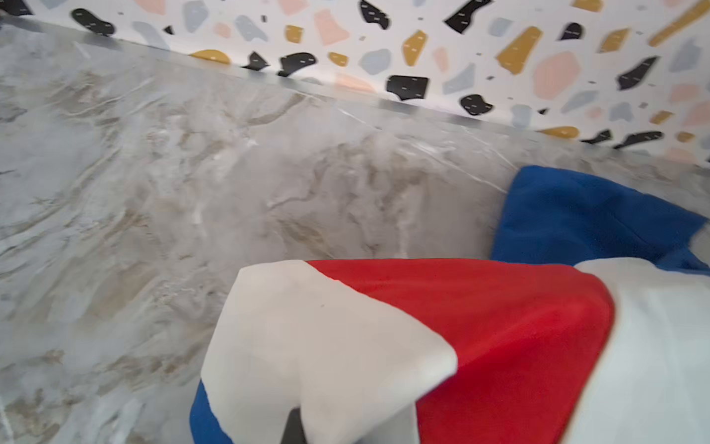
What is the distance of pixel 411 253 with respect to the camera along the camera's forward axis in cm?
34.5

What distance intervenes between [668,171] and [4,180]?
0.787 metres

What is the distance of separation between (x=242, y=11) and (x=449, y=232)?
1.077ft

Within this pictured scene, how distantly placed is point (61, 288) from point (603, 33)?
0.589 meters

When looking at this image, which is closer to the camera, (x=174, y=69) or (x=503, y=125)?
(x=174, y=69)

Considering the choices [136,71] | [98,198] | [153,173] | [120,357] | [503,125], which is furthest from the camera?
[503,125]

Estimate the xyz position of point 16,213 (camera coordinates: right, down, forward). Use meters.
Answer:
(-0.288, -0.007, 0.247)

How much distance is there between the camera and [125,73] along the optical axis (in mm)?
348

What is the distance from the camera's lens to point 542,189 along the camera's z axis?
38.8 centimetres

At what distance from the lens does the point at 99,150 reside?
0.297 metres

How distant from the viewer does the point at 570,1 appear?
39.6 centimetres

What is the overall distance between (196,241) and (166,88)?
0.184 meters

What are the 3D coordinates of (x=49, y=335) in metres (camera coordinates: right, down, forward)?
(-0.228, 0.079, 0.215)

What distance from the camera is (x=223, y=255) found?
285mm

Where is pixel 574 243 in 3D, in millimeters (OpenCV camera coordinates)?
(212, 21, 362)

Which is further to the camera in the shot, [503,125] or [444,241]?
[503,125]

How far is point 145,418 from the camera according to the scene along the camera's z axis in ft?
0.694

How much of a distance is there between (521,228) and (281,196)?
0.245m

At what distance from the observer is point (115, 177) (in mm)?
288

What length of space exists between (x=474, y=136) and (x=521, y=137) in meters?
0.073

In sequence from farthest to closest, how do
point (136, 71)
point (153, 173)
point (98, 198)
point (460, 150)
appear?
point (460, 150), point (136, 71), point (153, 173), point (98, 198)

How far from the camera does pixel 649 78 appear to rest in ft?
1.546

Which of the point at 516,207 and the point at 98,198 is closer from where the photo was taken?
the point at 98,198
